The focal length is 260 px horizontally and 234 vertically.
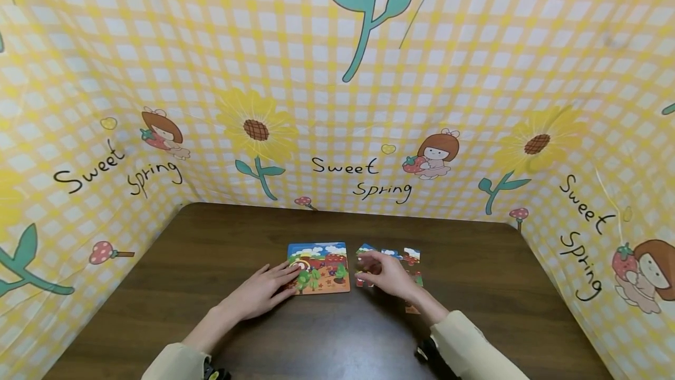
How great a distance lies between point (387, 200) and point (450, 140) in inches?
9.86

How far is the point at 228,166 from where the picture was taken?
65.1 centimetres

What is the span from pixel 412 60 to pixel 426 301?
0.47 m

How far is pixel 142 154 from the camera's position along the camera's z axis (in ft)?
2.10

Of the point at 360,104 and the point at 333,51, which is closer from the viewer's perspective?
the point at 333,51

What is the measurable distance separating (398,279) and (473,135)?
37.4 cm

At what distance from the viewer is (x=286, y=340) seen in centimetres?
49.4

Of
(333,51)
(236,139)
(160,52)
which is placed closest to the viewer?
(333,51)

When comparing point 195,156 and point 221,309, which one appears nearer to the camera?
point 221,309

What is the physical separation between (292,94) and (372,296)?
49.8 cm

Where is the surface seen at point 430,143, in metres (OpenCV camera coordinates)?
(0.186, -0.117, 0.584)

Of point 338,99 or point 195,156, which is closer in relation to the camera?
point 338,99

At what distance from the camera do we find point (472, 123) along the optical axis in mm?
538

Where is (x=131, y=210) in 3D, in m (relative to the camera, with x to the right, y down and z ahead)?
(-0.511, 0.054, 0.607)

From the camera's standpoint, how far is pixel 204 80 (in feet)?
1.64

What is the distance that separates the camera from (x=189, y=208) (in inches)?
30.84

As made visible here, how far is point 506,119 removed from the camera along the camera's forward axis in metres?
0.53

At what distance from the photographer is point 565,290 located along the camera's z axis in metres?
0.60

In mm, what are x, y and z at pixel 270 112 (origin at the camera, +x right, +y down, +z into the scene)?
(-155, -173, 512)

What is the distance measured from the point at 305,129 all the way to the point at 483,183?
0.48m

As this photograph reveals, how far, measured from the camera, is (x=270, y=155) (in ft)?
2.01

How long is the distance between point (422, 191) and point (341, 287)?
343mm

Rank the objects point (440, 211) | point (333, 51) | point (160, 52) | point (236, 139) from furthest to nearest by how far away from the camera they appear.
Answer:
point (440, 211) → point (236, 139) → point (160, 52) → point (333, 51)
